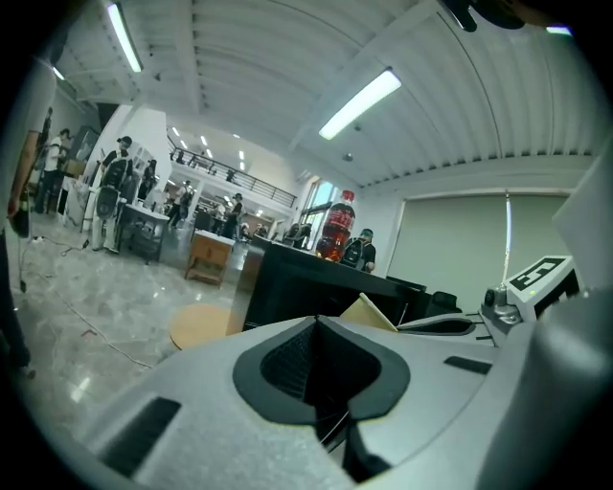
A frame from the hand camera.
1. How far from the spot at pixel column 426, row 173 is the spot at pixel column 404, row 256 in m? Format: JSON
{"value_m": 1.48}
2. Say the depth of the spot at pixel column 404, row 256. (in m) Format: JSON
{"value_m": 2.21}
3. Give an estimate of the distance between the spot at pixel column 437, row 224 and the spot at pixel column 402, row 166. (in m) Format: JSON
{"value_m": 1.12}
4. Please estimate how far the spot at pixel column 311, row 123 lies from the spot at pixel column 420, row 233. (in m) Format: JSON
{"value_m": 2.40}
5. Is the spot at pixel column 192, row 146 located more distant from the camera compared to the spot at pixel column 402, row 166? Format: JSON
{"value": true}
6. Depth of the spot at pixel column 420, row 233 from the viewer in m? Format: JSON
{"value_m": 2.06}
